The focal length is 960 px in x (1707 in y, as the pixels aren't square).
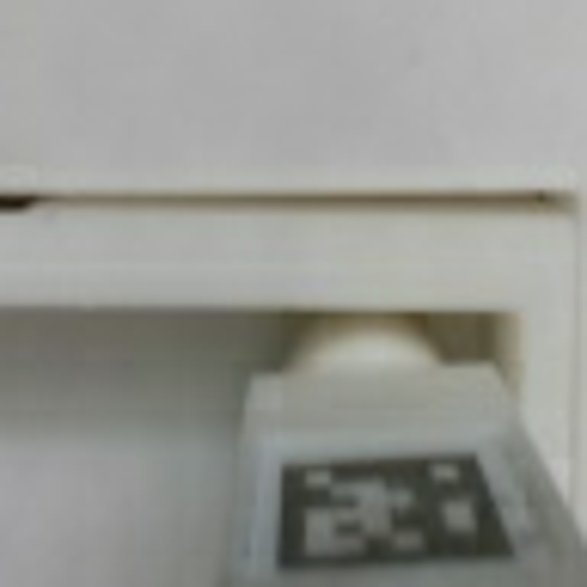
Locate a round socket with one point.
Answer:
(363, 363)

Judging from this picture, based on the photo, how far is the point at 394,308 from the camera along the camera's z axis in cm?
11.8

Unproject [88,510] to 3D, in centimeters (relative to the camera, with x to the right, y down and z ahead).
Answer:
(-3.1, 1.9, 14.9)

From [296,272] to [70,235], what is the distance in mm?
28

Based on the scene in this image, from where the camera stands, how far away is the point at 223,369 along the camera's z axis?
5.70 inches

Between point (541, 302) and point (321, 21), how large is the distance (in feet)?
0.106

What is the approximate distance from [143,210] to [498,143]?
4.3cm

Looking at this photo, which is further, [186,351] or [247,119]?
[186,351]

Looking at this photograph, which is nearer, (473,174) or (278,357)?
(473,174)

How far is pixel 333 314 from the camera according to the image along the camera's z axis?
0.120 meters

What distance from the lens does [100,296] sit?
0.391ft

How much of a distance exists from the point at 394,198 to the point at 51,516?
65 mm

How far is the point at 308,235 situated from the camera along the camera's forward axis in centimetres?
11.7

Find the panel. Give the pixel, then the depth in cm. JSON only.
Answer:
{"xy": [198, 107], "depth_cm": 11.6}

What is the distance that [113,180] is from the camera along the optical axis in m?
0.118

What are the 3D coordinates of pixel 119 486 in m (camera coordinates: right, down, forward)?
(-0.026, 0.017, 0.148)

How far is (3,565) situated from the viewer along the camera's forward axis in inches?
5.92

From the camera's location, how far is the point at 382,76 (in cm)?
11.4

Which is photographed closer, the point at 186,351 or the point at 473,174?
the point at 473,174
